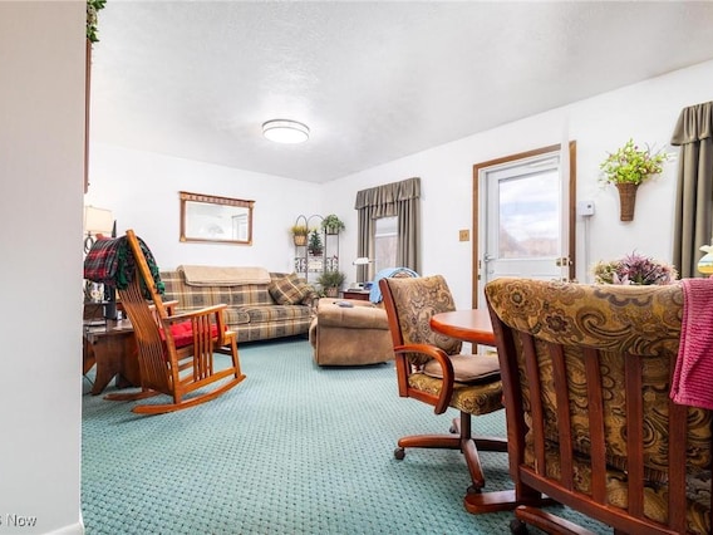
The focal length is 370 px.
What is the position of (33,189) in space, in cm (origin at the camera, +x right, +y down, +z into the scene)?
(-92, -22, 109)

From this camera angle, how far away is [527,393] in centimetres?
100

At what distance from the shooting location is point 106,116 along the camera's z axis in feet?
11.8

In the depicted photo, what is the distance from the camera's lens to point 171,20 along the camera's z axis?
2.21m

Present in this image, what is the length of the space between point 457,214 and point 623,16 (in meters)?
2.29

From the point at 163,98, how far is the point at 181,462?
9.47 feet

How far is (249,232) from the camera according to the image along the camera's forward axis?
544cm

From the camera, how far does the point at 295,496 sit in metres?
1.45

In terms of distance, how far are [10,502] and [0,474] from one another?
0.09m

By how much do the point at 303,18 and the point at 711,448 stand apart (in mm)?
2531

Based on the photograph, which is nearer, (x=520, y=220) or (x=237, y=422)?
(x=237, y=422)

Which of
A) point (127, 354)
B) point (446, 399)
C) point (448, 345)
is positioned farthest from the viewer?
point (127, 354)

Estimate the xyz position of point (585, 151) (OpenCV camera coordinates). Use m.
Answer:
(1.99, -1.00, 3.15)

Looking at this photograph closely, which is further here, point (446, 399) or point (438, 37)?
point (438, 37)

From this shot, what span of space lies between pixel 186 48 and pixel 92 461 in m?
2.44

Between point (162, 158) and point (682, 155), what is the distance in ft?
17.4

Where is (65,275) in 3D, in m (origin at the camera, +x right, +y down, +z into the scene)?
(-0.86, 0.02, 1.13)

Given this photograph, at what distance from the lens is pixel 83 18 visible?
116 centimetres

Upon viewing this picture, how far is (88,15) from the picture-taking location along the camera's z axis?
4.40 ft

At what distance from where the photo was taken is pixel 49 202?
3.63 feet

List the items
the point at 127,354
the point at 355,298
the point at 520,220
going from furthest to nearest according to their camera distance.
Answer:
the point at 355,298 → the point at 520,220 → the point at 127,354

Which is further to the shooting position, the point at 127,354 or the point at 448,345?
the point at 127,354

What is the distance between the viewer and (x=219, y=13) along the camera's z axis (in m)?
2.14
